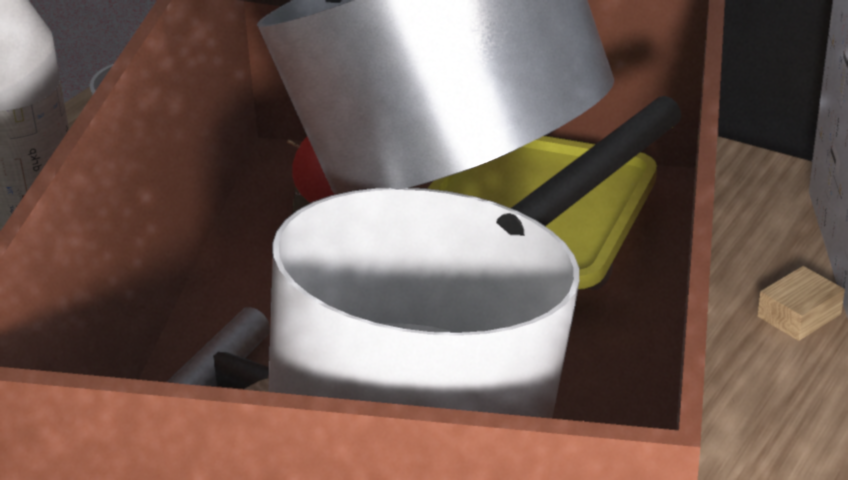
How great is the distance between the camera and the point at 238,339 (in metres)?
1.155

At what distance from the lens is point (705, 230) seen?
0.911 meters

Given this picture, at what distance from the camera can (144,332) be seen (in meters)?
1.163

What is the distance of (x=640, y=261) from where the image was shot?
49.53 inches

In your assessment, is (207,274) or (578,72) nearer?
(578,72)

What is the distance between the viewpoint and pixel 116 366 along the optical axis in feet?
3.642

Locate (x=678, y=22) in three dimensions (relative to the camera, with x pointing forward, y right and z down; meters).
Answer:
(1.292, 0.202, -0.173)

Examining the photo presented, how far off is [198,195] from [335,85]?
33.5cm

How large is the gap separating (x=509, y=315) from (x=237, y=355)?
25.1 centimetres

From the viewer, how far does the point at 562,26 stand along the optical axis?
966 mm

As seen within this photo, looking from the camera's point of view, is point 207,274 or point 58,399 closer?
point 58,399

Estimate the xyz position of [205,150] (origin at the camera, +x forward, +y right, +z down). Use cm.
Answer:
(127.5, -17.1, -7.0)

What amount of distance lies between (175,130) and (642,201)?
14.27 inches

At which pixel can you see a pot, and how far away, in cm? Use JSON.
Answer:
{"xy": [437, 288], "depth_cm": 100.1}

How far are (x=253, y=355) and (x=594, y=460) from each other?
0.446 m

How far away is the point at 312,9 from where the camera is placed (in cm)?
108.9

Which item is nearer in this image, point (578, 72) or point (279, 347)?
point (279, 347)

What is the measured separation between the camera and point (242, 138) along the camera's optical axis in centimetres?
137.7
